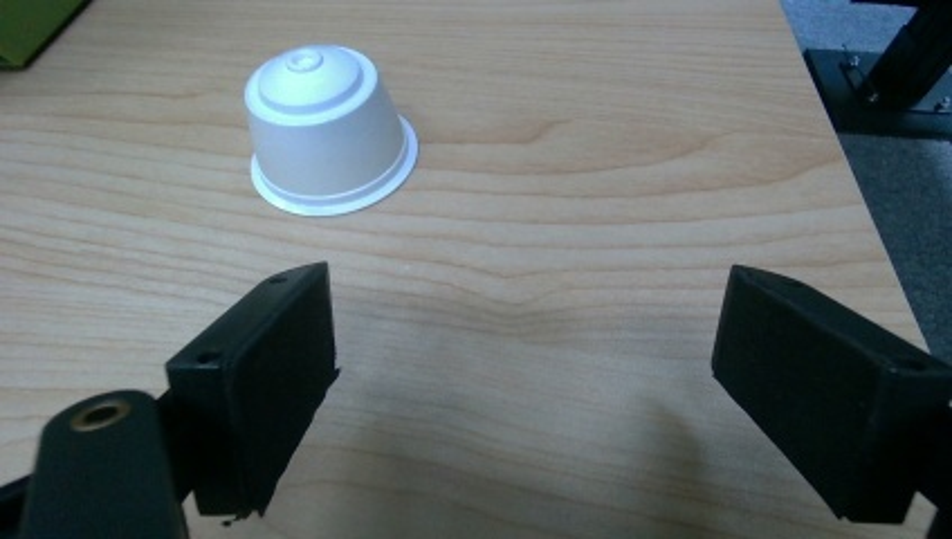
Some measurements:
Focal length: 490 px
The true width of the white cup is 0.046m.
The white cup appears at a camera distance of 0.131m.
